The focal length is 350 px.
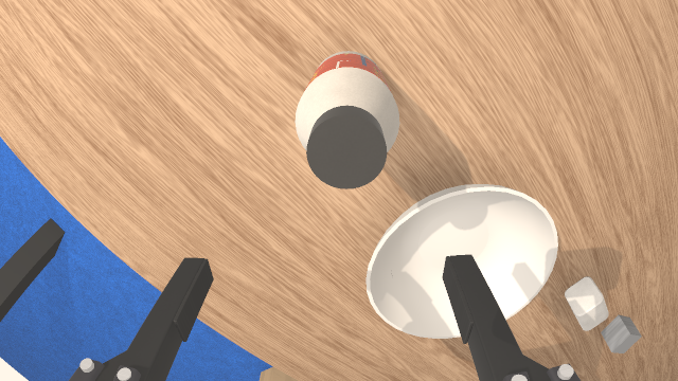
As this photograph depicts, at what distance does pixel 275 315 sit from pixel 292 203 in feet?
0.47

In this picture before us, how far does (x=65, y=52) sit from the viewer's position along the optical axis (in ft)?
0.72

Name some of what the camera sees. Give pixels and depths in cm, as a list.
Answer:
- bottle (346, 127): 12.4 cm
- block (621, 334): 34.1 cm
- bowl (460, 228): 28.6 cm
- plug (587, 303): 29.6 cm

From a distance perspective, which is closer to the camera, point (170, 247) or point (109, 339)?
point (170, 247)

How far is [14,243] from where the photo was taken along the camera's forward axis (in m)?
1.29

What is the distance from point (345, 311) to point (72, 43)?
36.2 centimetres

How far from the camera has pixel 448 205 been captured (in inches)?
10.80

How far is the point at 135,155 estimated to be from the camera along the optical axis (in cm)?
26.5

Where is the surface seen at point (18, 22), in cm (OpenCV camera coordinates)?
(-29.7, -15.6, 20.0)

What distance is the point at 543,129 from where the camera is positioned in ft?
0.80

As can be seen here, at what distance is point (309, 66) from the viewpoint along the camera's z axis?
0.23m

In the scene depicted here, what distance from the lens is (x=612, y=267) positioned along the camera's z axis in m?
0.32

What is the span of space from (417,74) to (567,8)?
0.13 m

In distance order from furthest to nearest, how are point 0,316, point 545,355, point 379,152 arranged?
1. point 0,316
2. point 545,355
3. point 379,152

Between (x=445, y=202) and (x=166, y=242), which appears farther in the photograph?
(x=166, y=242)

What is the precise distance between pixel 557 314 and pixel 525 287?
0.14 m

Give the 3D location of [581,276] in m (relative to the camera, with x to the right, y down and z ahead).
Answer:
(0.273, 0.097, 0.321)

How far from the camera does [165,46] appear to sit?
221mm
